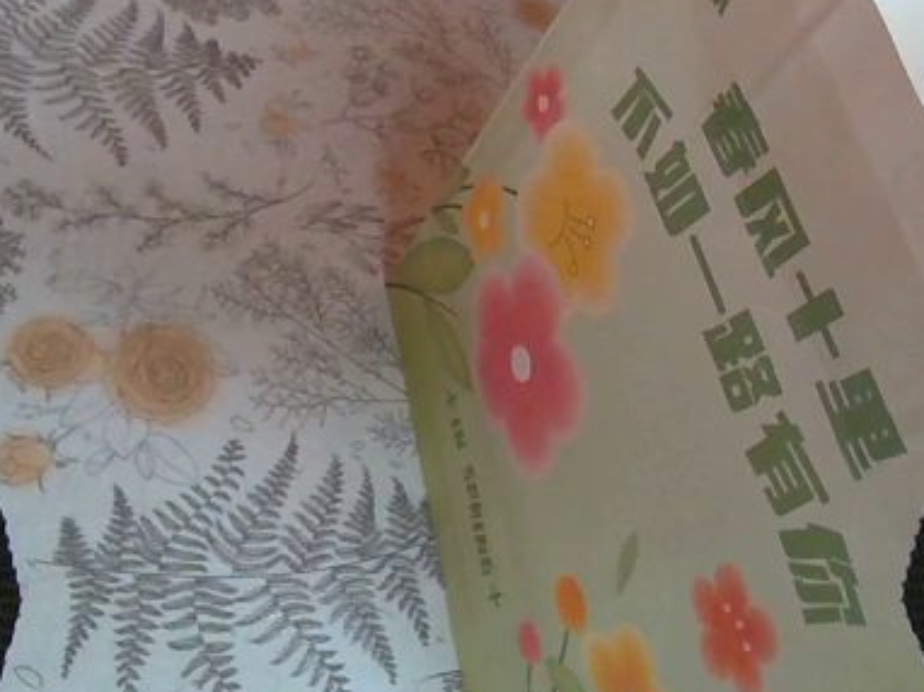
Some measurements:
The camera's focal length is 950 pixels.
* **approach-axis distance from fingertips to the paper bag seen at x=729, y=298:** 4.5 in
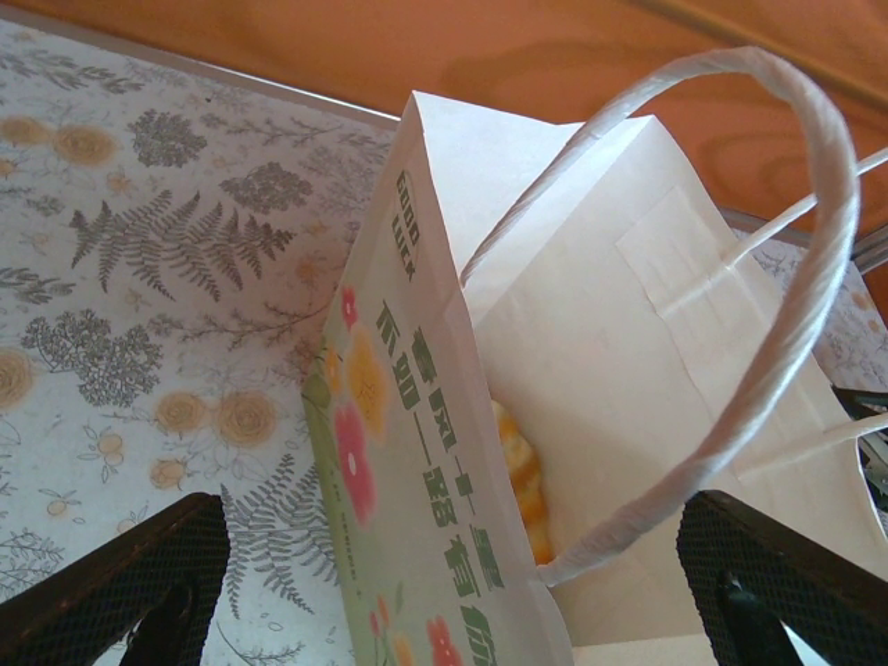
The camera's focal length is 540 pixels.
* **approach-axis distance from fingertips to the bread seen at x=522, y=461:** 6.8 in
